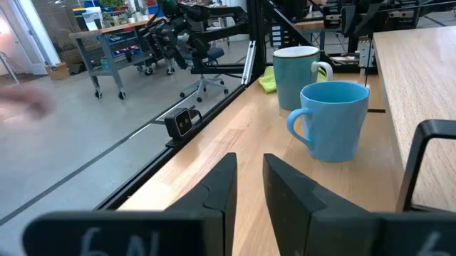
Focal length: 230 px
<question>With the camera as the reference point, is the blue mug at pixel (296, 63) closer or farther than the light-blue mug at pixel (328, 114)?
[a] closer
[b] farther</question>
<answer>b</answer>
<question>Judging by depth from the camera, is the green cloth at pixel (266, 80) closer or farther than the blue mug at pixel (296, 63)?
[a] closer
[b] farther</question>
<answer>b</answer>
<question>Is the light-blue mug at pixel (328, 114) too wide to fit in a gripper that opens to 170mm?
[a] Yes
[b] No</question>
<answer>b</answer>
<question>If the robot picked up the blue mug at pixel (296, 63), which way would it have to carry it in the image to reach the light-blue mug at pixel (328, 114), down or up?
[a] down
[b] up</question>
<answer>a</answer>
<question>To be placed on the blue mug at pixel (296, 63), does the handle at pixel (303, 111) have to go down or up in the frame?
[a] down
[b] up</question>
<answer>b</answer>
